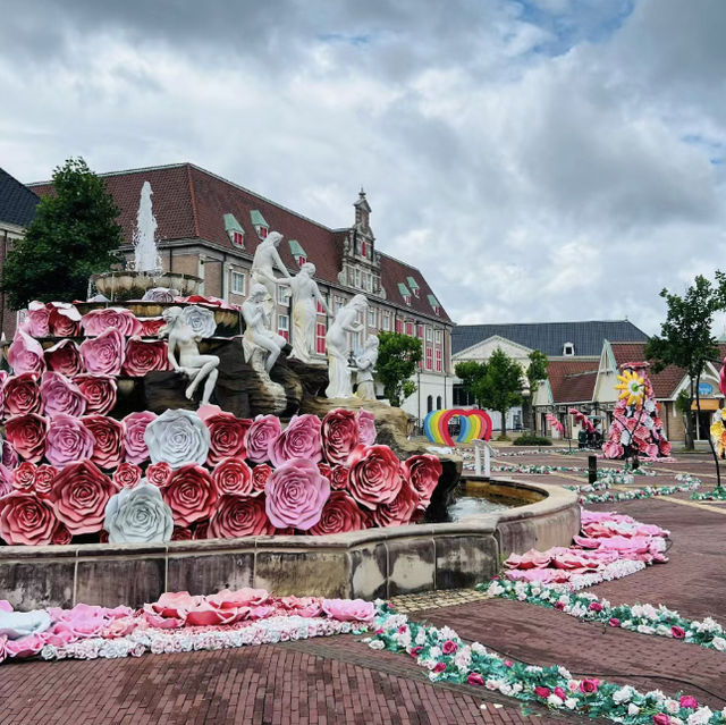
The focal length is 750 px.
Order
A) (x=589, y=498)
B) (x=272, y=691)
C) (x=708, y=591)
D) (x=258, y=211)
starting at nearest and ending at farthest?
(x=272, y=691), (x=708, y=591), (x=589, y=498), (x=258, y=211)

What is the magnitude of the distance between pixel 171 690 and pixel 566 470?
23.0 metres

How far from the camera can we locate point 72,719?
4.25m

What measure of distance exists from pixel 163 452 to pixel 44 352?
3162 mm

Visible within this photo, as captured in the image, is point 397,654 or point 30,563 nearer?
point 397,654

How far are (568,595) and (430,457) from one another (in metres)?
2.20

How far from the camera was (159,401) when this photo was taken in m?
9.80

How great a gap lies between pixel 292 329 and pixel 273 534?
7351mm

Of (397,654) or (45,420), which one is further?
(45,420)

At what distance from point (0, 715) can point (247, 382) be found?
6.51 metres

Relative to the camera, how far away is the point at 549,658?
530 cm

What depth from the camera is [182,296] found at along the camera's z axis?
15031mm

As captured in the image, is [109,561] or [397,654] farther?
[109,561]

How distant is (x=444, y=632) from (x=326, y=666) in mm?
955

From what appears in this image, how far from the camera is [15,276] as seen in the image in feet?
110

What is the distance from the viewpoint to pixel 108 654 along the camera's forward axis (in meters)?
5.38

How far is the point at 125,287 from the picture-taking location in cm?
1509

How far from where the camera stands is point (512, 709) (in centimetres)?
442

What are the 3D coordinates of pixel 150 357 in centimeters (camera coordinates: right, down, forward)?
(-284, -6, 998)

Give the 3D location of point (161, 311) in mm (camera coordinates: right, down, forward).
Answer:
(-3423, -868, 12695)

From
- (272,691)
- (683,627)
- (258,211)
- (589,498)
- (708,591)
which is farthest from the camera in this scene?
(258,211)

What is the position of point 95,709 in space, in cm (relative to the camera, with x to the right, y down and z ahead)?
(-157, 204, 439)

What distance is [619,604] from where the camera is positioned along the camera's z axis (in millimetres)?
6906
